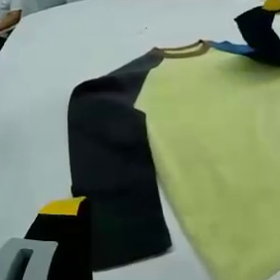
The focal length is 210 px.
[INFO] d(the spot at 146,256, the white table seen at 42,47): 0.561 m
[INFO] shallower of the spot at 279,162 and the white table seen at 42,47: the spot at 279,162
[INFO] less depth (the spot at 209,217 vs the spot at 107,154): the spot at 209,217
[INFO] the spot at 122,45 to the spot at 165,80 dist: 0.188 m
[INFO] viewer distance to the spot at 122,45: 0.463 m
